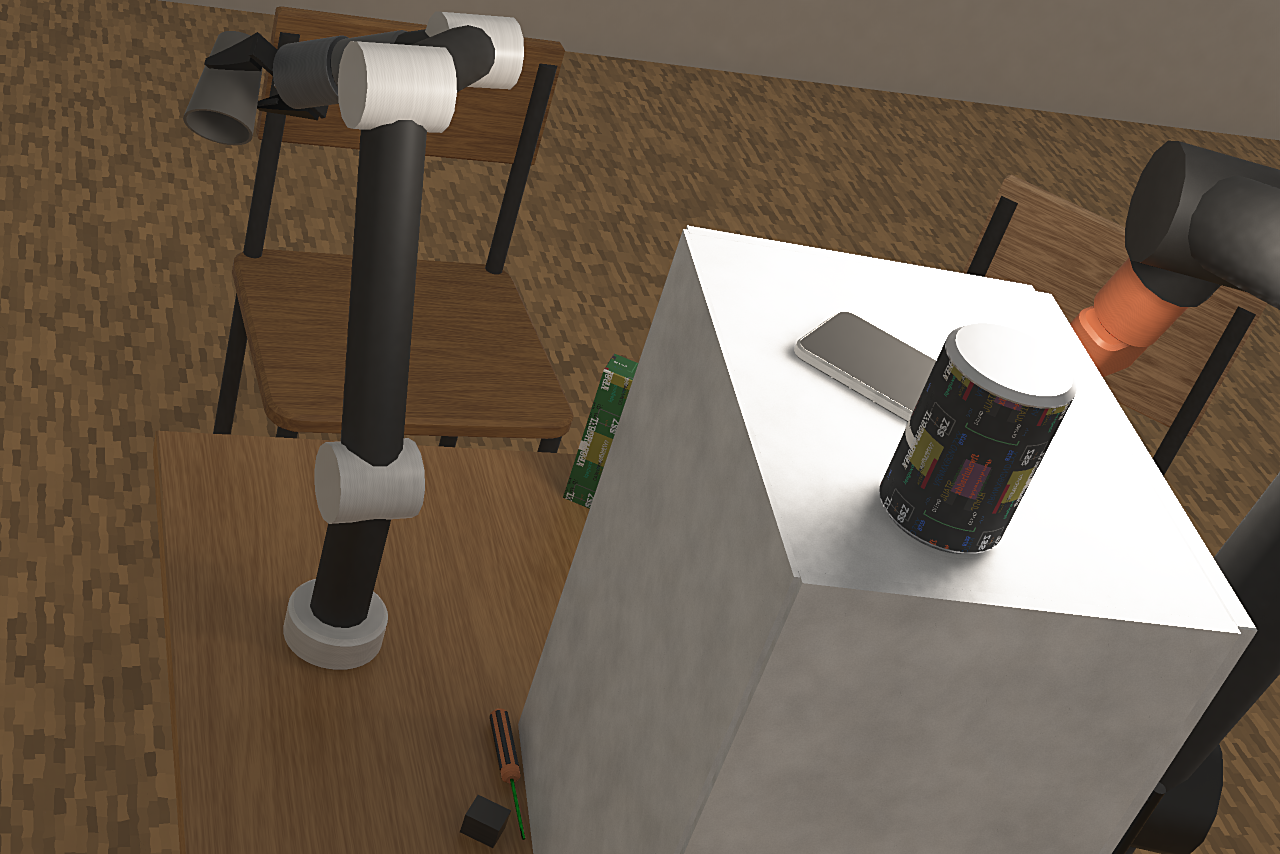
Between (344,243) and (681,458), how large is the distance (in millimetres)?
2546

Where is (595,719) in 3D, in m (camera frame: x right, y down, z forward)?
(-0.032, 0.207, 1.208)

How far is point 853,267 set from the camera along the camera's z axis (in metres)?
1.185

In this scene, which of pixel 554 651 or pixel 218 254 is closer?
pixel 554 651

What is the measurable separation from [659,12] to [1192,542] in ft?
12.587

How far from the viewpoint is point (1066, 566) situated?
96.1cm

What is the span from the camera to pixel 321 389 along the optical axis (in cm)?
232.1

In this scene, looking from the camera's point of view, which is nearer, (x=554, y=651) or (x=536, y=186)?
(x=554, y=651)

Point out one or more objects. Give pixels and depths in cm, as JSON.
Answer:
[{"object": "can", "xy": [976, 437], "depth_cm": 89.3}, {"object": "screwdriver", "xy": [506, 754], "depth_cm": 138.0}]

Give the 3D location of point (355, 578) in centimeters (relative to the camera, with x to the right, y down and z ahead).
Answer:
(-23.2, 12.3, 138.7)

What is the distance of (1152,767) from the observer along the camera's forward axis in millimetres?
1016

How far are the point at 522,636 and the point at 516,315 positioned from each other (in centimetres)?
114.8

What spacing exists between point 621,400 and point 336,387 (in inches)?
32.14

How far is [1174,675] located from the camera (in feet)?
3.175

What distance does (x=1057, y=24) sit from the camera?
509.0 cm

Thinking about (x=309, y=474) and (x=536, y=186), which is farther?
(x=536, y=186)

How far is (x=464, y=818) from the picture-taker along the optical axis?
4.311 feet

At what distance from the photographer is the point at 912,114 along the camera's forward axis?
496.0cm
